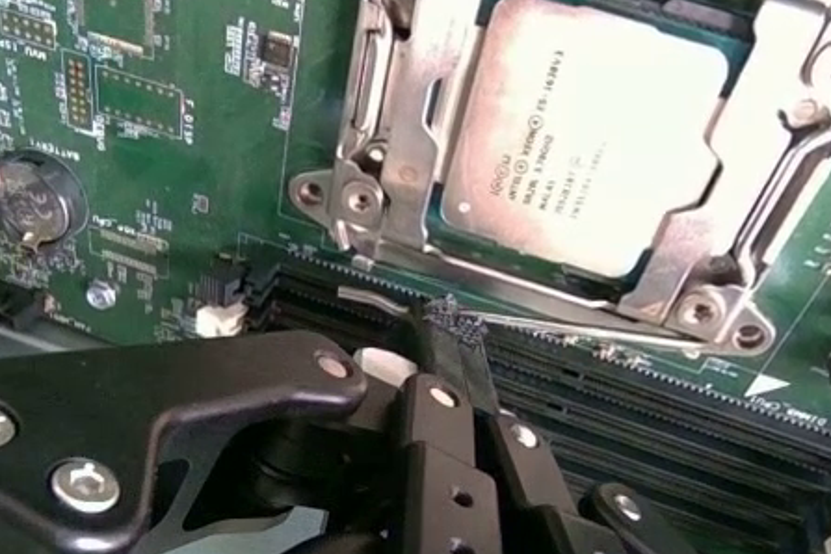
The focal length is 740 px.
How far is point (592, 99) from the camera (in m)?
0.121
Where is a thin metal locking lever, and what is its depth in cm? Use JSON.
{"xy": [625, 335], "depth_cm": 15.1}
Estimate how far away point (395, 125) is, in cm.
13.4
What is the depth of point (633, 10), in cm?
11.4
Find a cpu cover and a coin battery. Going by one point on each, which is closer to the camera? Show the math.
Cpu cover: pixel (765, 177), depth ≈ 12.3 cm
Coin battery: pixel (32, 199), depth ≈ 17.1 cm
Comparison: 12.3 < 17.1
Closer to the camera: cpu cover
